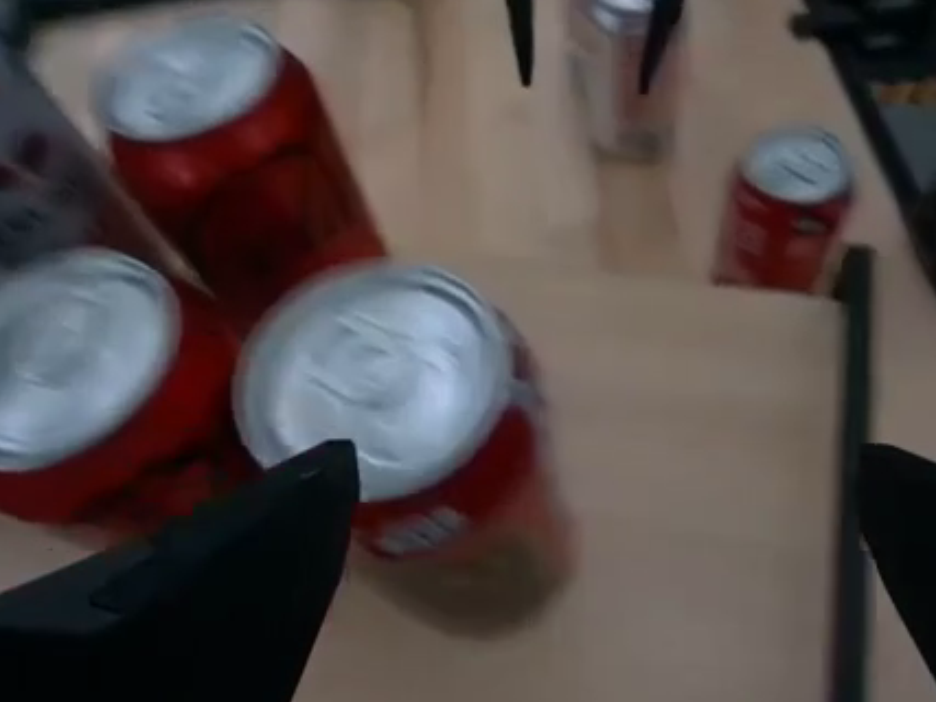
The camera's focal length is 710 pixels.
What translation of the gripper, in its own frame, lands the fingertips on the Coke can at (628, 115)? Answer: right: 44 mm, up: 44 mm, forward: 428 mm
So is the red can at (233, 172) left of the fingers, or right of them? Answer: left
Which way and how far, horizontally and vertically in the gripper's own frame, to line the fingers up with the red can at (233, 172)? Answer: left: 99 mm, up: 36 mm
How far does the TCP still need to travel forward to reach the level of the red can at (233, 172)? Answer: 107 mm
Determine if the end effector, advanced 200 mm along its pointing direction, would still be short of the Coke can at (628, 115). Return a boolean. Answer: true
